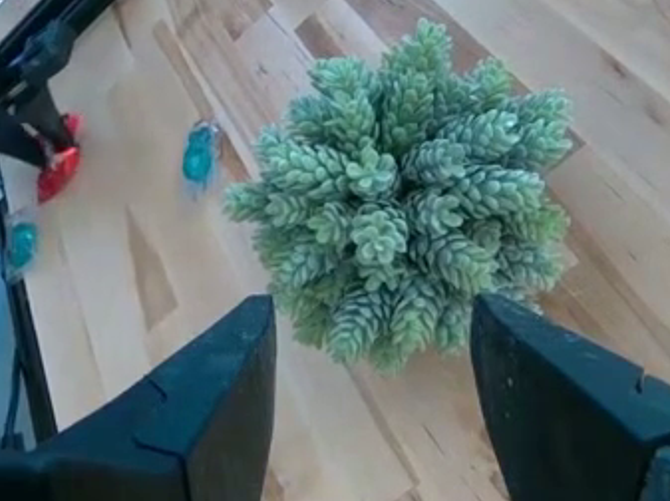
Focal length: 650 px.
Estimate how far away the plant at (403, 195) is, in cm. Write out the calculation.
Physical size ≈ 14.0 cm
Endpoints: (270, 270), (567, 105)
Size in pixels = √((567 − 270)² + (270 − 105)²) = 340 px
Distance from the camera = focal length × physical size / size in pixels = 650 × 14.0 / 340 = 26.8 cm
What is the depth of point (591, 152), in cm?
34.6
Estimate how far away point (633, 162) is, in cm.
33.2
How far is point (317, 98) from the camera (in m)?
0.27
